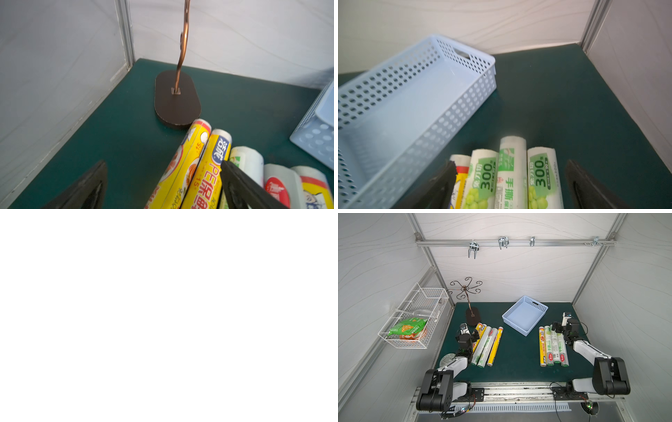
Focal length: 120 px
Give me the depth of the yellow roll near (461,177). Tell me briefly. Maybe 18.3 centimetres.
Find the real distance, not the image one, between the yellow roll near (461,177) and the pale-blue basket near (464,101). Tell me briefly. Just about 12.4 centimetres.
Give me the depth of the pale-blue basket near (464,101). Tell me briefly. Looks like 23.7 centimetres.
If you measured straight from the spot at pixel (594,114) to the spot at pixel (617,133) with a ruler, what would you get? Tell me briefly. Around 5.0 centimetres, point to point.
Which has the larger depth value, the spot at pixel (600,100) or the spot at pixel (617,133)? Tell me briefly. The spot at pixel (600,100), it's more distant.
